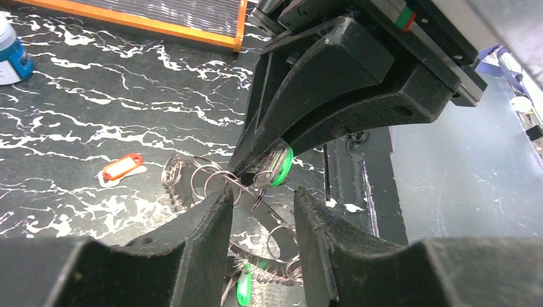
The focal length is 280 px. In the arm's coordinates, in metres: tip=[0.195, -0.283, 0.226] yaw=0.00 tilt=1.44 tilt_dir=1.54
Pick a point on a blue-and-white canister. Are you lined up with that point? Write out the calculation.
Blue-and-white canister: pixel (16, 63)
Where the gripper would land if it went straight down: (262, 189)
Error right in the picture ≈ -0.284 m
Error up in the picture ≈ 0.224 m
Picture right, in the arm's axes = (cos(yaw), sin(yaw)) = (cos(0.00), sin(0.00)) = (1.000, 0.000)
Picture up, in the arm's axes = (-sin(yaw), cos(yaw)) = (0.000, 1.000)
Move = error right * picture right + error up * picture up = -0.284 * (1.000, 0.000) + 0.224 * (0.000, 1.000) = (-0.284, 0.224) m
Goal = tip + move = (0.195, -0.283) + (-0.284, 0.224) = (-0.089, -0.059) m
Distance to move = sqrt((-0.284)^2 + 0.224^2) = 0.362 m
Lined up (within 0.02 m)? 0.362 >= 0.02, so no
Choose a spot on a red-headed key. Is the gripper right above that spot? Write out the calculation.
Red-headed key: pixel (119, 167)
Where the gripper would land if it went straight down: (262, 189)
Error right in the picture ≈ -0.133 m
Error up in the picture ≈ 0.106 m
Picture right, in the arm's axes = (cos(yaw), sin(yaw)) = (cos(0.00), sin(0.00)) = (1.000, 0.000)
Picture up, in the arm's axes = (-sin(yaw), cos(yaw)) = (0.000, 1.000)
Move = error right * picture right + error up * picture up = -0.133 * (1.000, 0.000) + 0.106 * (0.000, 1.000) = (-0.133, 0.106) m
Goal = tip + move = (0.195, -0.283) + (-0.133, 0.106) = (0.062, -0.177) m
Distance to move = sqrt((-0.133)^2 + 0.106^2) = 0.170 m
Lined up (within 0.02 m)? 0.170 >= 0.02, so no
